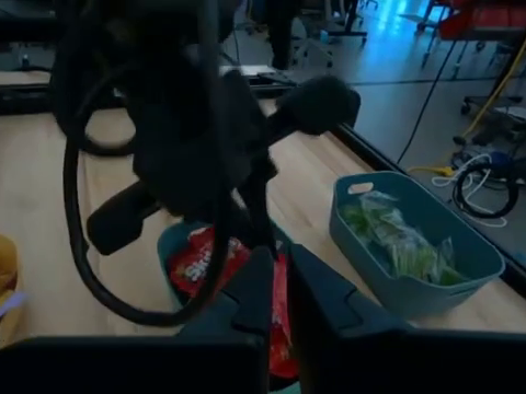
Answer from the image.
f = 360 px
(1) To get to the red candy packet, must the small teal bin @ column 415, row 299 move right or left in the picture?
Solution: Left.
(2) With the gripper fingers opening to 9 cm, is the small teal bin @ column 415, row 299 too wide to fit between them?
Solution: Yep.
